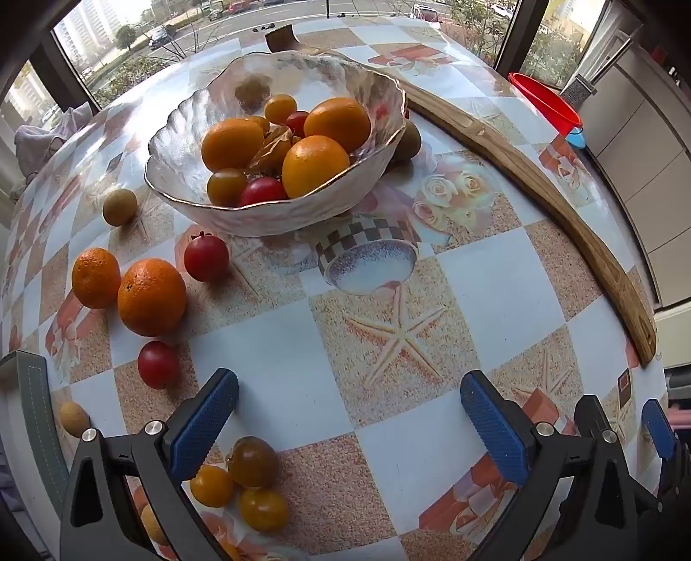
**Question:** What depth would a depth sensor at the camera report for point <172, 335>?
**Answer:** 11.6 cm

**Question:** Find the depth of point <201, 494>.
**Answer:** 8.0 cm

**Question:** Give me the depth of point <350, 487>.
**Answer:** 9.8 cm

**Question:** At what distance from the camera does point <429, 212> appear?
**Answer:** 13.3 cm

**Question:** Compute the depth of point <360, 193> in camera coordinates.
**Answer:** 10.7 cm

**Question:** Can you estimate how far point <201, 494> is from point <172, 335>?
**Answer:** 8.1 cm

